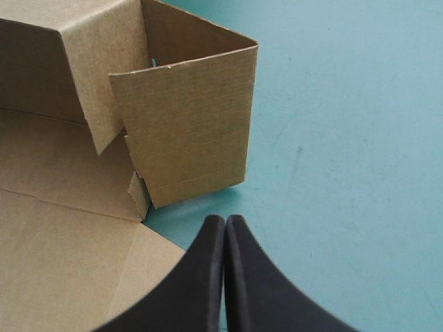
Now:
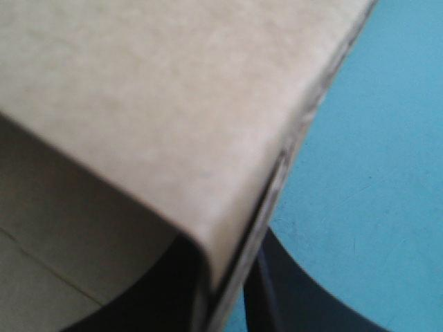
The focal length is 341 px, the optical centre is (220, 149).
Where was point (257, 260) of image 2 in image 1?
on the gripper
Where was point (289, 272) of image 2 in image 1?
on the gripper
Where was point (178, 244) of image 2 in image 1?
on the gripper
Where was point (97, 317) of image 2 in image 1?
on the gripper
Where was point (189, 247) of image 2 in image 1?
on the gripper
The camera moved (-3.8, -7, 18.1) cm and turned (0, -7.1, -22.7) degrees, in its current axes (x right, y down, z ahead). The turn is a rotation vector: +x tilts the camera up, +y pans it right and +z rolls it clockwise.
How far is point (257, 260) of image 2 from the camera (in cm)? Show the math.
Same point in image 1: it moves with the camera, so can't triangulate
Depth by eye ≈ 9.2 cm
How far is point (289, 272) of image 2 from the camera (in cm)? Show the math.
Same point in image 1: it moves with the camera, so can't triangulate
Depth by eye ≈ 8.3 cm
